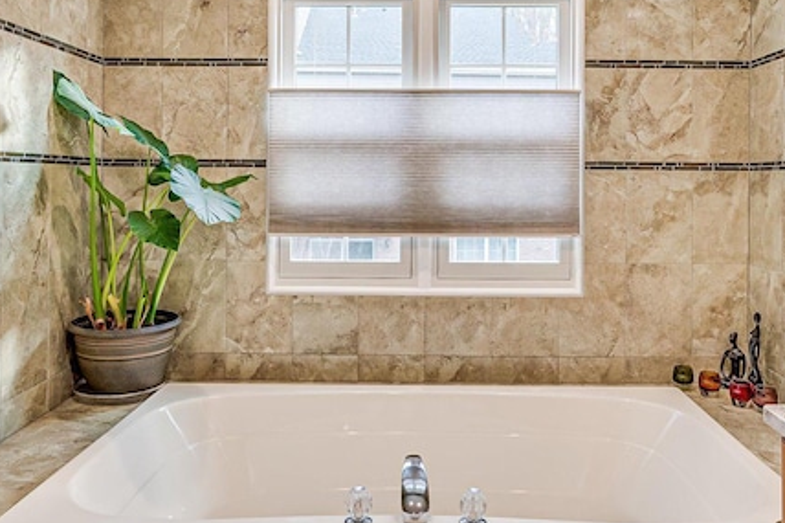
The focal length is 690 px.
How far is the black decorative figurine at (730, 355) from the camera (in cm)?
256.4
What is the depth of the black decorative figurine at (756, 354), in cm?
255.3
